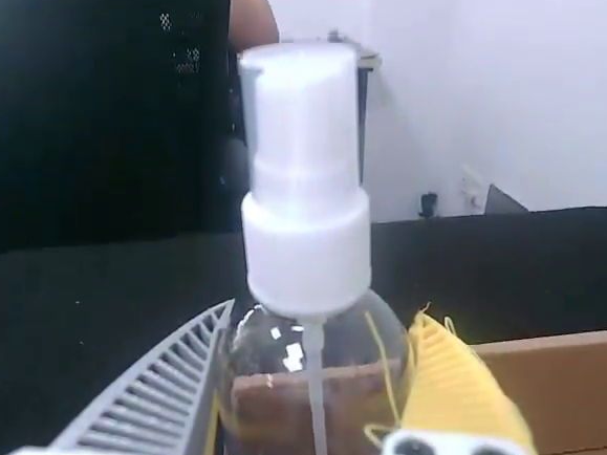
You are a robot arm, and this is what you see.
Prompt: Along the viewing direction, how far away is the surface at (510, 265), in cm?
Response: Somewhere near 31.8 cm.

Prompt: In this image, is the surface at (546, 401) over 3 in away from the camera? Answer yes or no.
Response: yes

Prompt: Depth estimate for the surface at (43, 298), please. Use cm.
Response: 28.7 cm from the camera.

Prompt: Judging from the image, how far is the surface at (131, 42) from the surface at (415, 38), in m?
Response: I'd say 1.364 m.

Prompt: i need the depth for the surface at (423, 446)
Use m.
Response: 0.076 m from the camera.

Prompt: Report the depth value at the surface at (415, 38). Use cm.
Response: 162.5 cm, roughly.

